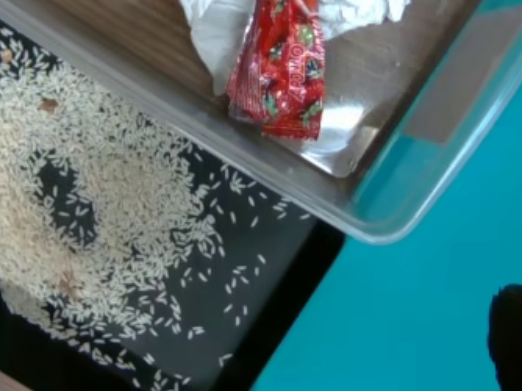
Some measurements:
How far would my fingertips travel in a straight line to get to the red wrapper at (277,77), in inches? 7.2
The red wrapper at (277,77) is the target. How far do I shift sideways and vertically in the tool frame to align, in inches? right 0.6, down 0.9
